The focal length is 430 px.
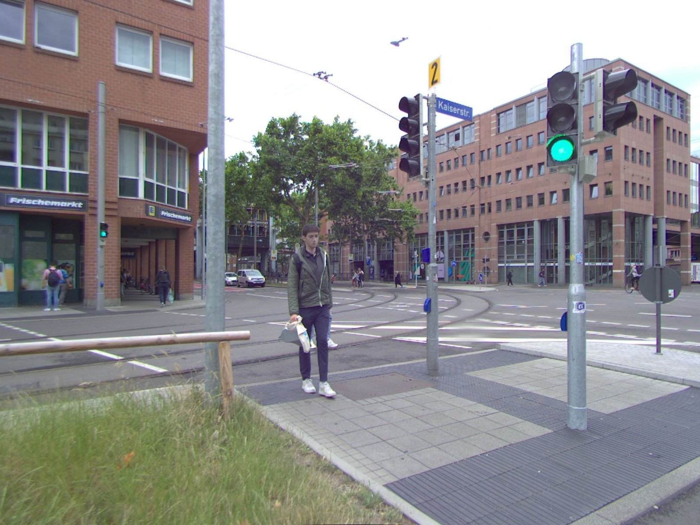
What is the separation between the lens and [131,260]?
43.5m

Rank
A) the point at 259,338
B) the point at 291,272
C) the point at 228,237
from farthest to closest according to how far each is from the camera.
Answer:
the point at 228,237, the point at 259,338, the point at 291,272

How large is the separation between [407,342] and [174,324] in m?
6.54

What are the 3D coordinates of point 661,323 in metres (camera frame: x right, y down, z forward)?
(8.37, 1.56, 11.41)

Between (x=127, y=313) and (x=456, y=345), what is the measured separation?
1182 centimetres

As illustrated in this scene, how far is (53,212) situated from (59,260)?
217cm

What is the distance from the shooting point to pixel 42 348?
26.4 ft

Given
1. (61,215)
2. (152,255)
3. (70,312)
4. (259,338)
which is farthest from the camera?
(152,255)

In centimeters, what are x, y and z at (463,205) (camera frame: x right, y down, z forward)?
(1447, -690, 5471)

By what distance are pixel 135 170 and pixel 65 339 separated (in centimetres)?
1121

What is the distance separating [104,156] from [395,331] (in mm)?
14127

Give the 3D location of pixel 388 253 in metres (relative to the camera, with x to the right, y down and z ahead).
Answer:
(6.24, -1.37, 68.80)

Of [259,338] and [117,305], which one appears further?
[117,305]

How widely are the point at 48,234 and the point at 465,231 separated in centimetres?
5112

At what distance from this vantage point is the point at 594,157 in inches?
152

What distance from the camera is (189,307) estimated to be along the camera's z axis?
17.5 meters

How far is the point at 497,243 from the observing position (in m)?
50.7

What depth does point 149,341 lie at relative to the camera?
29.2 ft

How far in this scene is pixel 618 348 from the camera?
23.3 ft

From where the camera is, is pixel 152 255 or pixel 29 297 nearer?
pixel 29 297

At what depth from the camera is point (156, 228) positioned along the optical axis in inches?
868

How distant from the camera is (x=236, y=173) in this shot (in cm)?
5358

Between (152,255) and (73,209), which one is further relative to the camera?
(152,255)
